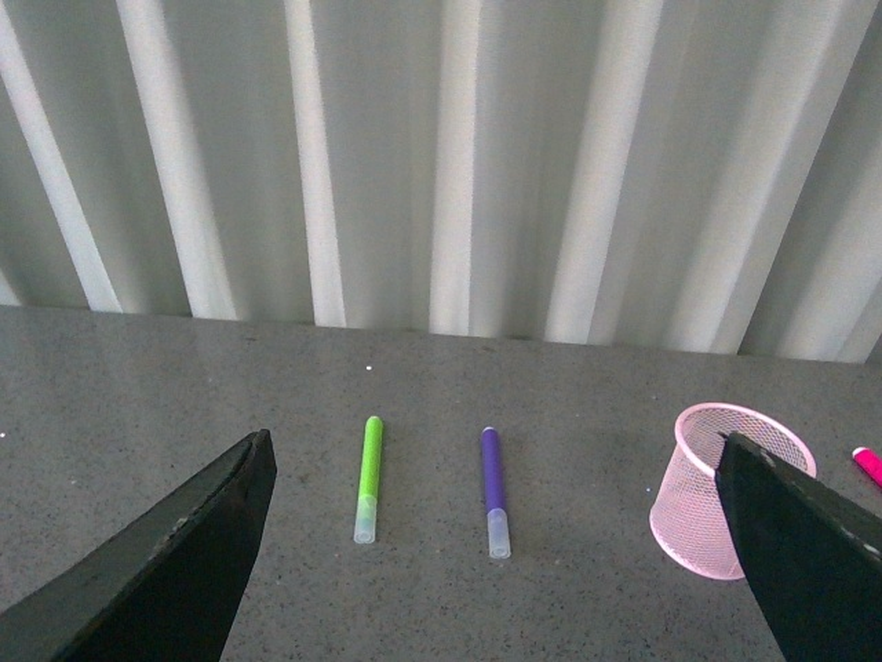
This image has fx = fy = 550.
Q1. Relative to the gripper's current aim, how far over and up or down is the green marker?
[A] 7 centimeters left / 26 centimeters down
[B] 7 centimeters left / 26 centimeters up
[C] 7 centimeters right / 26 centimeters down
[D] 7 centimeters right / 26 centimeters up
A1. A

Q2. How far from the camera would you say the green marker is?
[A] 64 centimeters
[B] 90 centimeters
[C] 45 centimeters
A2. C

